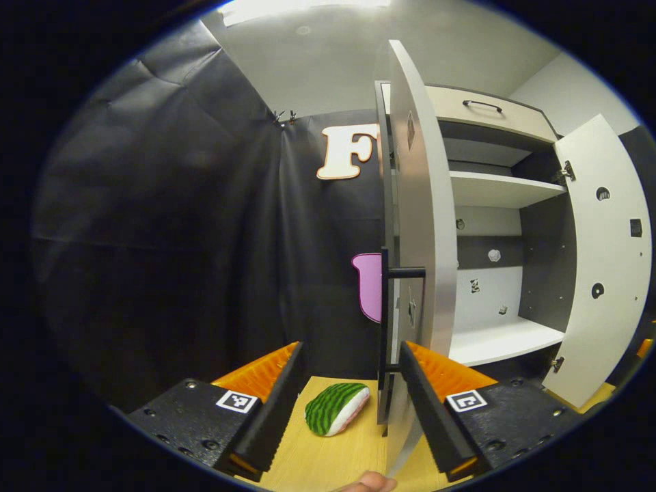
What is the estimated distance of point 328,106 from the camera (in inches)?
40.43

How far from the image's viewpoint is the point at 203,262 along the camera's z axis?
1.494 ft

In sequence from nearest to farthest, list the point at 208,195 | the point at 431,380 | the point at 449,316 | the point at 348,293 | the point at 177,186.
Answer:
the point at 431,380, the point at 449,316, the point at 177,186, the point at 208,195, the point at 348,293

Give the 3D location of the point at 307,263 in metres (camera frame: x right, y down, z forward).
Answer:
(-0.082, 0.076, 0.843)

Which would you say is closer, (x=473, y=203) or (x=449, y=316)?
(x=449, y=316)

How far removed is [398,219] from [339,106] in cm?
108.8

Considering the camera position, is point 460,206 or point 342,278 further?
point 342,278

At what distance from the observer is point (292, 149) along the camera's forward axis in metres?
0.903

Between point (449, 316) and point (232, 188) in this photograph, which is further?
point (232, 188)

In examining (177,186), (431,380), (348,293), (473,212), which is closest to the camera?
(431,380)

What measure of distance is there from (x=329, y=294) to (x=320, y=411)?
48.9 centimetres

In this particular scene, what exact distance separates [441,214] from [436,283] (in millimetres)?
52

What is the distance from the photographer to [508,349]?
0.321 meters

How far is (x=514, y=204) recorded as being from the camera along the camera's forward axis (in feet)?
1.624

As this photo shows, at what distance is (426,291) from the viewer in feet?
0.493

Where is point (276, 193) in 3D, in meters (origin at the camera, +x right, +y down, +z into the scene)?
(-0.214, -0.241, 0.855)

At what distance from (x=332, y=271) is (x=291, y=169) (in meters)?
0.524

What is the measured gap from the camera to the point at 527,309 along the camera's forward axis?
47.0cm

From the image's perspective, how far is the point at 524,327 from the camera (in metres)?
0.409

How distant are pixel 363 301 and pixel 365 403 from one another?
1.409 feet

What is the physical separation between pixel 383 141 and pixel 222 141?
1.412 feet

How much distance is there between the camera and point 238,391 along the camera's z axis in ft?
0.248

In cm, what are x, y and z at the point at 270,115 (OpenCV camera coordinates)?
(-26.3, -63.3, 76.0)
